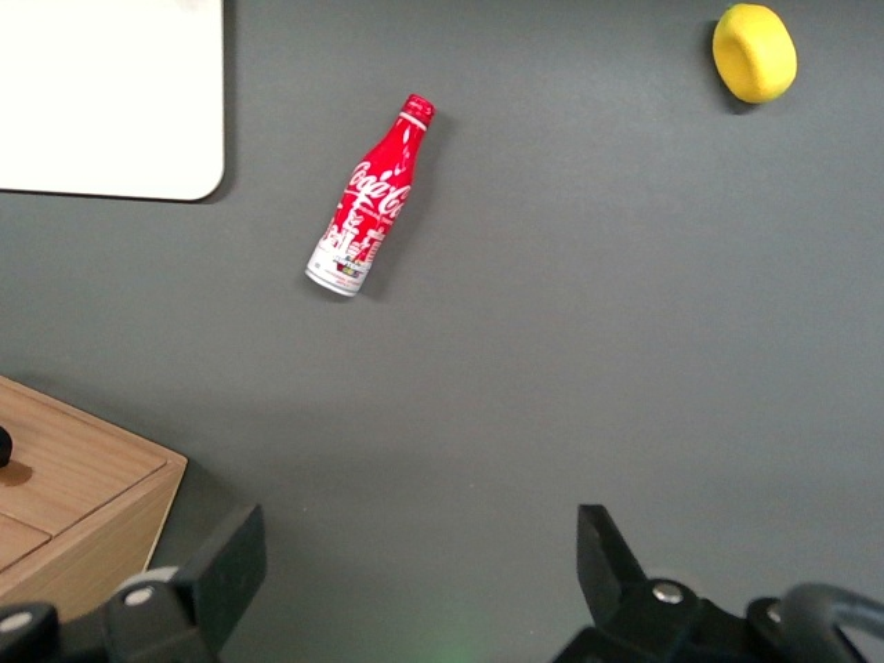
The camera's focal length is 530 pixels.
direction to move the coke bottle to reach the tray at column 112, row 97, left or right: left
Sliding the coke bottle over to the tray at column 112, row 97 would move it in the image in this vertical direction: up.
